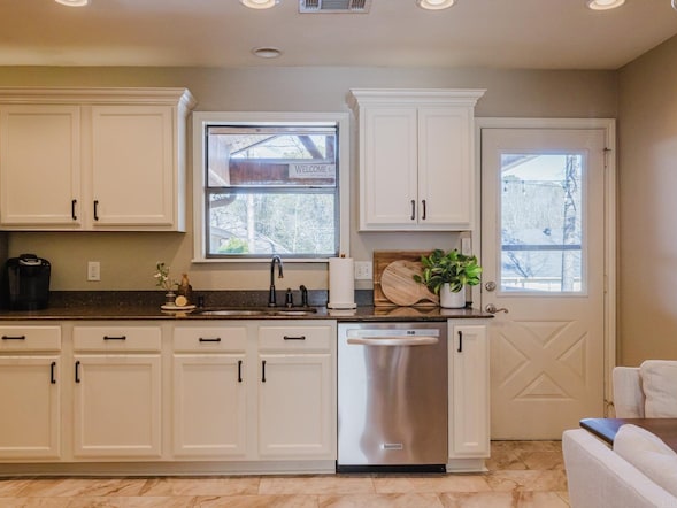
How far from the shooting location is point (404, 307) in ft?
11.0

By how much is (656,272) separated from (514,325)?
89cm

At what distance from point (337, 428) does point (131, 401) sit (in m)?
1.12

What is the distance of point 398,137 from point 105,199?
1.77m

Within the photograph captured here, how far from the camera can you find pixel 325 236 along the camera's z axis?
356 centimetres

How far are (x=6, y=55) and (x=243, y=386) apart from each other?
8.06 feet

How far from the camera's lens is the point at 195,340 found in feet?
9.61

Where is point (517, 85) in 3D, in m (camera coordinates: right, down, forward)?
(1.18, -1.10, 3.55)

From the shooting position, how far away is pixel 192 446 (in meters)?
2.94

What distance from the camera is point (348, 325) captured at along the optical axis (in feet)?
9.64

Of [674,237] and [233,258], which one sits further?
[233,258]

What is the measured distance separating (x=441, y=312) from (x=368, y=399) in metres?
0.66

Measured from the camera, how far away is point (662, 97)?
3062 mm

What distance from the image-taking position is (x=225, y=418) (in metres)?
2.94

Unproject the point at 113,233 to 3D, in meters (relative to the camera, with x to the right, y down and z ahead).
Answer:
(-1.43, -0.13, 3.45)

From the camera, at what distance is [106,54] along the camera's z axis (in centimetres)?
328

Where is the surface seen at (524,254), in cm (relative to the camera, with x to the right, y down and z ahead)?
(122, 0, 354)

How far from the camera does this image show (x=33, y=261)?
3.21m

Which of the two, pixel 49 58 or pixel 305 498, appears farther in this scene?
pixel 49 58

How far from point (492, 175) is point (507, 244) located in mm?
461
